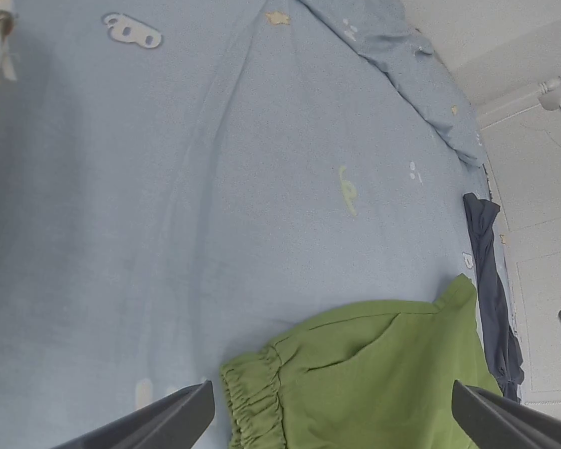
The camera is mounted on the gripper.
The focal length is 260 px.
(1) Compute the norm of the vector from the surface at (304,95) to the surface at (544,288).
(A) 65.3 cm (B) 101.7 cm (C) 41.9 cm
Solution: (B)
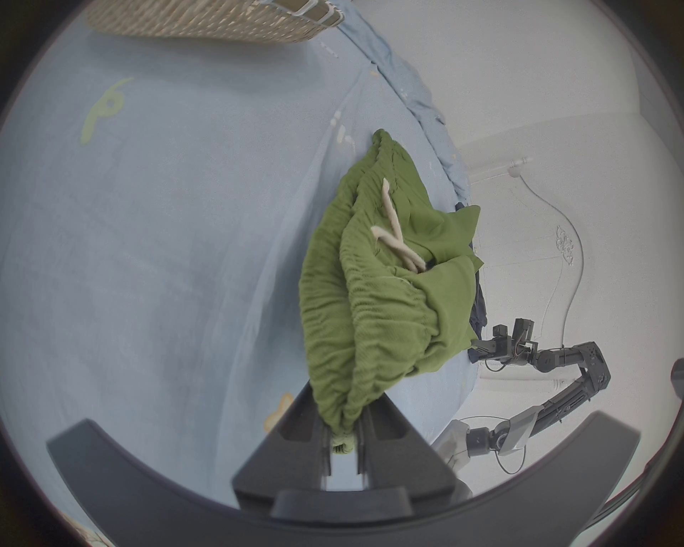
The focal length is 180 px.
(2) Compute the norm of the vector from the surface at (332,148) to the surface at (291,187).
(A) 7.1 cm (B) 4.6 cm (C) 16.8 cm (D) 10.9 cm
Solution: (A)
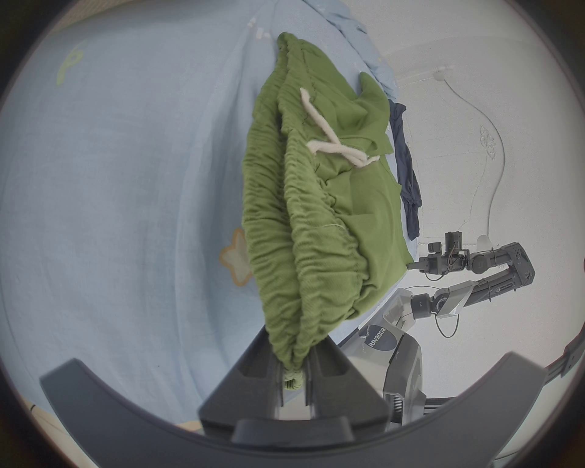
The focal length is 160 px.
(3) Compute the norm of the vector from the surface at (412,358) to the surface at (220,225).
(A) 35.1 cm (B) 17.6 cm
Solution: (A)
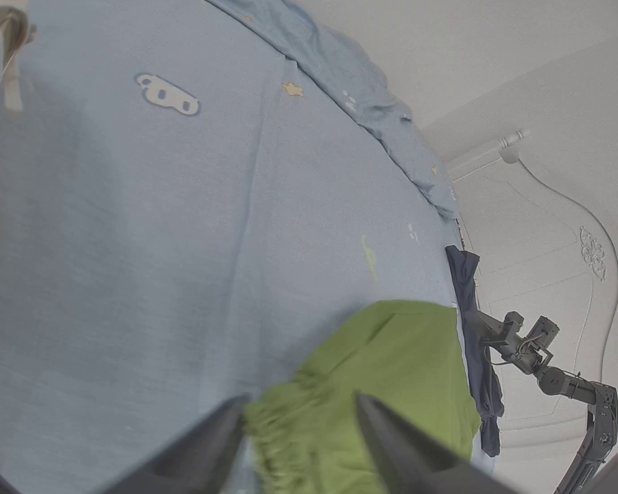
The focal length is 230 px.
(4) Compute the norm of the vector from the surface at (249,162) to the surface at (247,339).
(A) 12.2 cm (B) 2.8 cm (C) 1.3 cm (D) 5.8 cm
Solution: (A)
